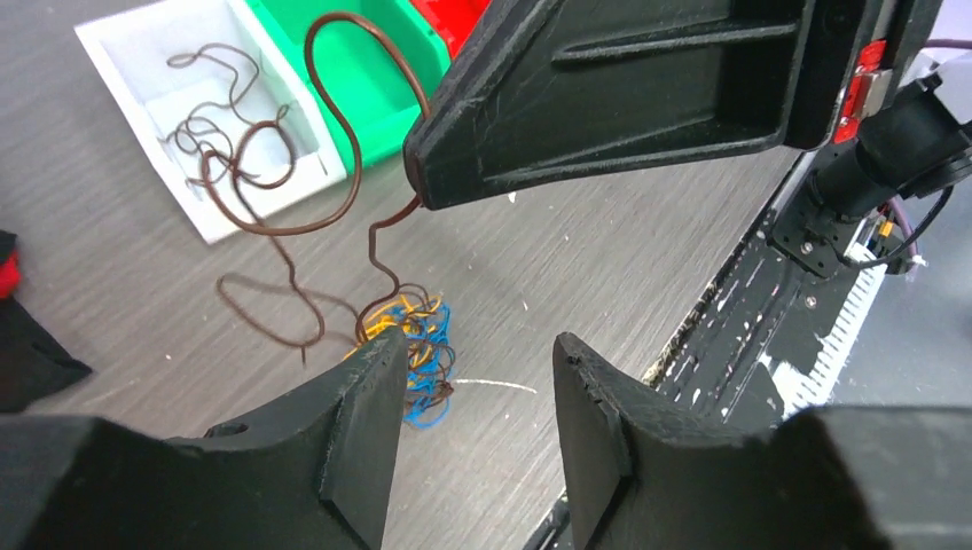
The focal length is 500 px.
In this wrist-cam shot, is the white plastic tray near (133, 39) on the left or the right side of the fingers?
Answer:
left
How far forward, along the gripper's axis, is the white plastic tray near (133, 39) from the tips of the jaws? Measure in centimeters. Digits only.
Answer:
30.9
